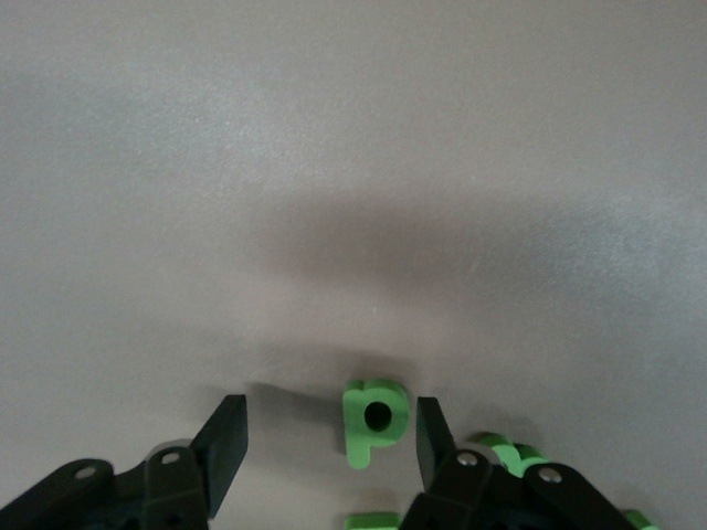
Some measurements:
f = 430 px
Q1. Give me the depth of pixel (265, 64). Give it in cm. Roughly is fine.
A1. Maybe 14 cm.

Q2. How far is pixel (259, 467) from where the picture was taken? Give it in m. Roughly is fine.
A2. That's 0.17 m.

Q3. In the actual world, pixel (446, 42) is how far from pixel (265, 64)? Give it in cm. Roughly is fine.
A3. Close to 6 cm.

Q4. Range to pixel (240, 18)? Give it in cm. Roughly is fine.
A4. 14 cm.

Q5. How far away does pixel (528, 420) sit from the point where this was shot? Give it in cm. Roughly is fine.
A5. 16 cm, roughly.

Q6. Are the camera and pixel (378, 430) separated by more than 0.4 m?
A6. No.

